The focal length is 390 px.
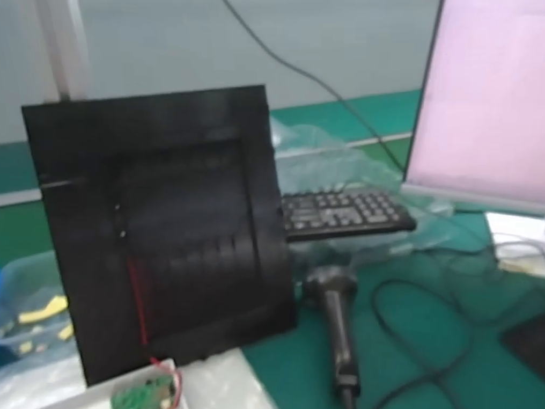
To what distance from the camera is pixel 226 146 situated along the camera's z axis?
1.415ft

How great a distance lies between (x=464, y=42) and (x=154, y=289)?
0.48 meters

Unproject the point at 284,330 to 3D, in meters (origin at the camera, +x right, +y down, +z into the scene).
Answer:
(0.015, 0.161, 0.505)

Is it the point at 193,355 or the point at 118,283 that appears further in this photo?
the point at 193,355

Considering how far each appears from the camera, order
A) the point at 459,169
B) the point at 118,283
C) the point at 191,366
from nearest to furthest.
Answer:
the point at 118,283 → the point at 191,366 → the point at 459,169

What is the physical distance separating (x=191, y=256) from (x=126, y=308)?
8.8 cm

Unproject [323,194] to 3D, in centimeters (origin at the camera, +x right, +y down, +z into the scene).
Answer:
(8.3, -1.7, 65.0)

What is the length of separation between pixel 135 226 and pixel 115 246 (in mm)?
29

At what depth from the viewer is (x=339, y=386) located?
0.41 m

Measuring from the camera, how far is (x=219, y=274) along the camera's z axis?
459 mm

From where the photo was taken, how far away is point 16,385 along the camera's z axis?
0.42 metres

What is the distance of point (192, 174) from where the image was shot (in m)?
0.42

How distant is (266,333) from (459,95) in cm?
40.6

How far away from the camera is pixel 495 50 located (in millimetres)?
507

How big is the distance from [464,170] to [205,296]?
41.8cm

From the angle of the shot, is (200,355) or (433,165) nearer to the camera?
(200,355)

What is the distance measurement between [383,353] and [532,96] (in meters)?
0.38

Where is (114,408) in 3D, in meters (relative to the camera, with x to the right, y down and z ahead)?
(-0.163, 0.210, 0.397)

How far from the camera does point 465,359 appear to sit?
0.47 meters

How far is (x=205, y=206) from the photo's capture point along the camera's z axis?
17.19 inches

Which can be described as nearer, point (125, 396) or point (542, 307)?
point (125, 396)

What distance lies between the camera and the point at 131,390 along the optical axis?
0.41 meters

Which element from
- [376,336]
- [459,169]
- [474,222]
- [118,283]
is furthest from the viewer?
[474,222]
